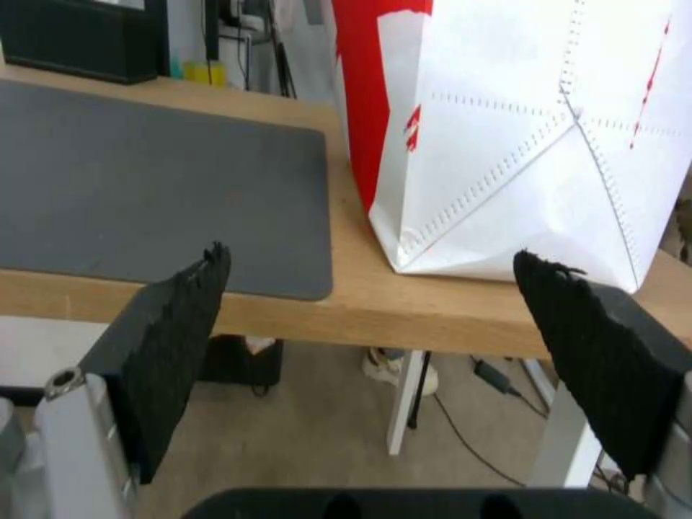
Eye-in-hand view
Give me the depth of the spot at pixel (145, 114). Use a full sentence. In this image, the depth of the spot at pixel (145, 114) is roughly 47 centimetres.
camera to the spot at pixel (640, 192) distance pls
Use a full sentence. Measured from the camera, the spot at pixel (640, 192) is 24 centimetres away.
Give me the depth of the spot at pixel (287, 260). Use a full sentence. The distance between the lens and the spot at pixel (287, 260) is 25 centimetres.
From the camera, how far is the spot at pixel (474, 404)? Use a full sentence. Along the camera's viewing axis, the spot at pixel (474, 404) is 141 centimetres out.
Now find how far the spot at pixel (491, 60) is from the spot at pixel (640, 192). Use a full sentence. The straight-line distance between the spot at pixel (640, 192) and the spot at pixel (491, 60) is 13 centimetres.
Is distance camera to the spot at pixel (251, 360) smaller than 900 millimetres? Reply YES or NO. NO
